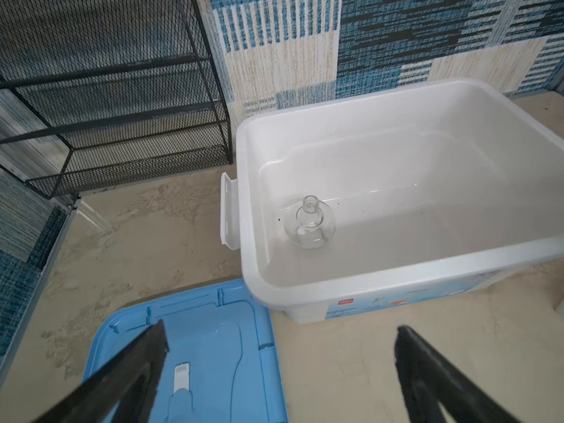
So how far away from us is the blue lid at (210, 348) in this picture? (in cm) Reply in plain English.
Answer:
I'd estimate 31.4 centimetres.
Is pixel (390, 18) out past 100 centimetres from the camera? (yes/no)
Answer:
No
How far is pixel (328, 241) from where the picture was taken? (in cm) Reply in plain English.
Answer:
Around 38.4 centimetres.
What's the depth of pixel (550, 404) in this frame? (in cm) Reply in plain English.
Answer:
Approximately 26.0 centimetres.
